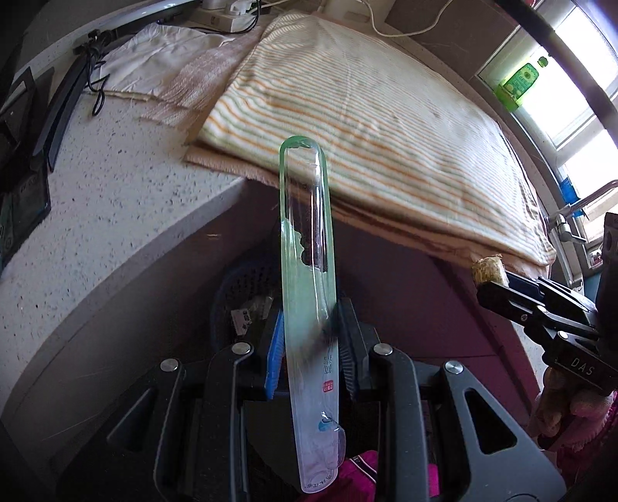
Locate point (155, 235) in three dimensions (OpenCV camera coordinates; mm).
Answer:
(-90, -5, 117)

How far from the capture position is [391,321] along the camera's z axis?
0.400 metres

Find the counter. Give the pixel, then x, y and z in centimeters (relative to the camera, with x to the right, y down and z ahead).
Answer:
[116,201], at (-12.2, -2.7, 11.0)

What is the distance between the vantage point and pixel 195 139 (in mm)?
142

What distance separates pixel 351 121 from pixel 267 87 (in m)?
0.081

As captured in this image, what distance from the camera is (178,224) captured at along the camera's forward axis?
127 mm

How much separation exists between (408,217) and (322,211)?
11.5cm

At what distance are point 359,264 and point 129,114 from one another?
1.172 ft

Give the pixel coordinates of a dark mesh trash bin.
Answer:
[247,286]

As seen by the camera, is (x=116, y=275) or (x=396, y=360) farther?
(x=116, y=275)

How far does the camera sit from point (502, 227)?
8.24 inches

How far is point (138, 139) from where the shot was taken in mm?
129

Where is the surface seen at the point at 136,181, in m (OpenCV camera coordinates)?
(-0.112, -0.041, 0.119)

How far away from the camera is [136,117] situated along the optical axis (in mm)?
135

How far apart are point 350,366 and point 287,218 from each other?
65 mm

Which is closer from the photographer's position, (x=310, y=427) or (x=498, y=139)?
(x=310, y=427)

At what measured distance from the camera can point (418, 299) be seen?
323mm

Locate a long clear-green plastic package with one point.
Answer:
[307,294]

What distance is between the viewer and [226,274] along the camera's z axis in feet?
1.160

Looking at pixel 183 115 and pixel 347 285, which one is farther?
pixel 347 285
